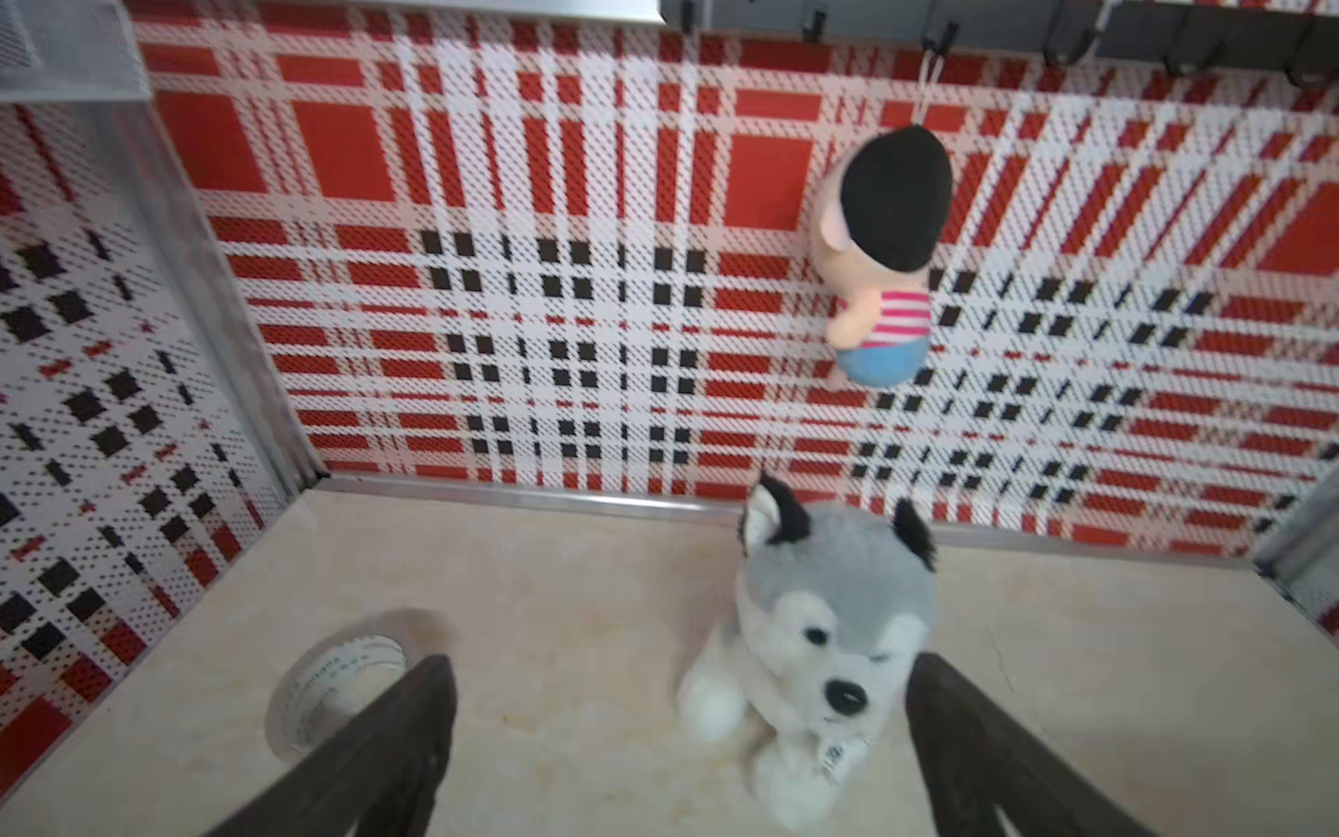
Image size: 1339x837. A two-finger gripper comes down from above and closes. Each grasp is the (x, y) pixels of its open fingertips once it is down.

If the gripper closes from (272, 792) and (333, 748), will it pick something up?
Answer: Yes

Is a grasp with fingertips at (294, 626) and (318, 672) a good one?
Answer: No

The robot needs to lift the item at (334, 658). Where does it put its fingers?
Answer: [[390, 693], [439, 634]]

